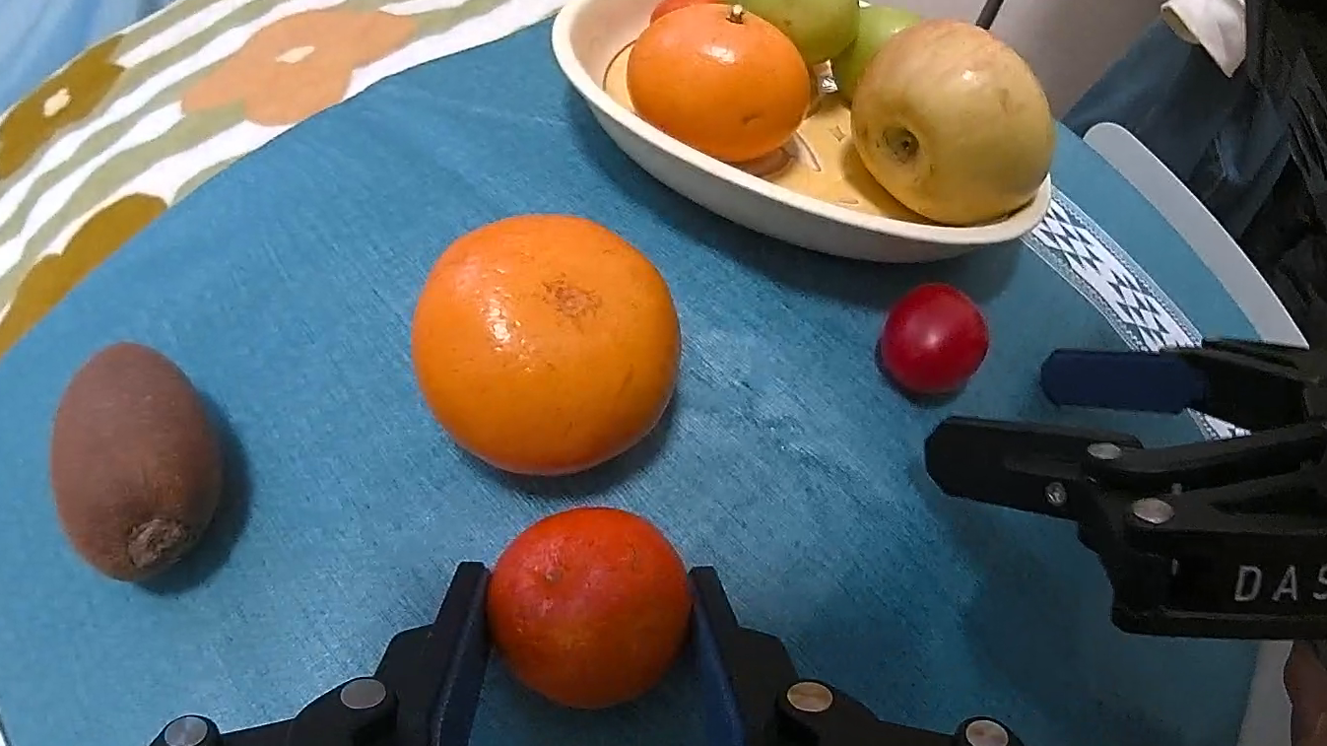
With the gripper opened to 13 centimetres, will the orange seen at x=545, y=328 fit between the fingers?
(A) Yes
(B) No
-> (A) Yes
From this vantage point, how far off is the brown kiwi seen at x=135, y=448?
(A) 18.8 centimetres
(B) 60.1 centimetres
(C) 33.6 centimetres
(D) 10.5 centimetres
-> (D) 10.5 centimetres
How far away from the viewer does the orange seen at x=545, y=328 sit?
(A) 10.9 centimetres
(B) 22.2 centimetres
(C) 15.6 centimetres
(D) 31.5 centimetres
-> (A) 10.9 centimetres
